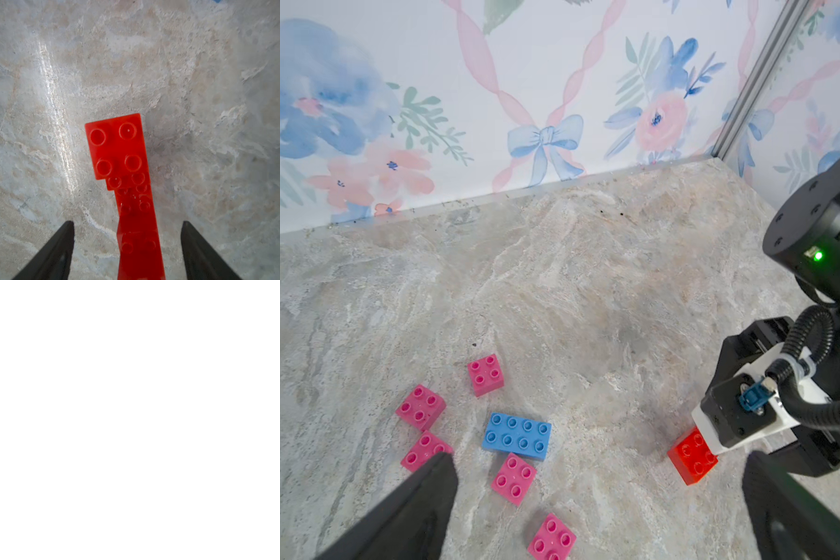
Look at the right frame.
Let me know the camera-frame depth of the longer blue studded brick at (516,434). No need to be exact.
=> It's 32 centimeters away.
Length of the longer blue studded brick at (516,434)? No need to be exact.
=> Best guess, 6 centimeters.
